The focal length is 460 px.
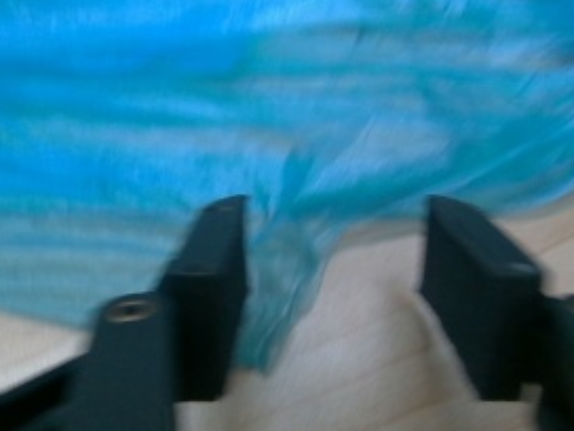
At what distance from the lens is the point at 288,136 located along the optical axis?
0.136 m

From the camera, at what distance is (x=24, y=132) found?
0.136 m

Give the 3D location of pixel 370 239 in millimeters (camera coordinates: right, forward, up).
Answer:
(23, 126, -7)

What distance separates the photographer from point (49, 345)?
0.112 meters

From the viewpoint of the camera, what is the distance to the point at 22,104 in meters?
0.143

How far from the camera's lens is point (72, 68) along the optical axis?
150 millimetres

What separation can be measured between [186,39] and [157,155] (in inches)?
2.02

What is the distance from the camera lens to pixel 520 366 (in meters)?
0.071

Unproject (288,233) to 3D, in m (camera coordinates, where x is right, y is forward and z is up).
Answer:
(0.000, 0.113, -0.004)

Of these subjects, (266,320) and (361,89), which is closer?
(266,320)

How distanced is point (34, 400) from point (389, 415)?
0.073 meters

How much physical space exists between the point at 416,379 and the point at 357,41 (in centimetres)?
11.2

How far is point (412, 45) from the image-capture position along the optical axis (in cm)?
15.8

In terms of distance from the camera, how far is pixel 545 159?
0.418ft

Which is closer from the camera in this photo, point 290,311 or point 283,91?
point 290,311

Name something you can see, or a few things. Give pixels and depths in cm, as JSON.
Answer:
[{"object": "bag", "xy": [275, 110], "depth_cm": 14.3}]

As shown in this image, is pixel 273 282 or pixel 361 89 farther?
pixel 361 89
